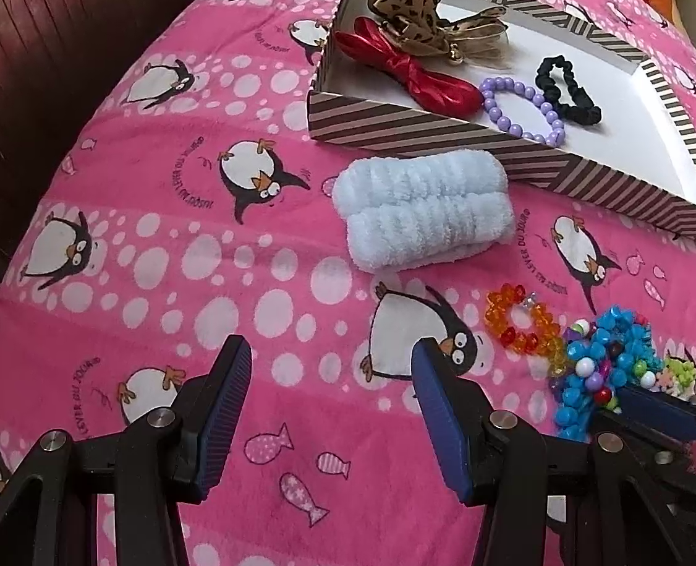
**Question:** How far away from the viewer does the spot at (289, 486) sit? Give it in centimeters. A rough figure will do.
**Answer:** Roughly 14 cm.

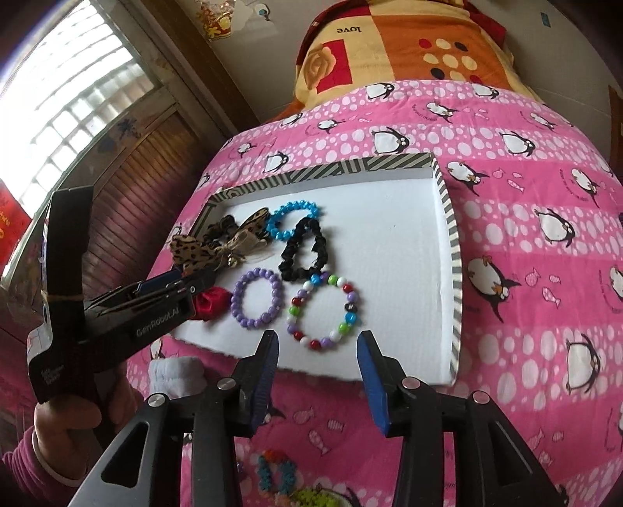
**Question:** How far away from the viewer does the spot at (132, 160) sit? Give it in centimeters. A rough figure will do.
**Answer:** Roughly 41 cm.

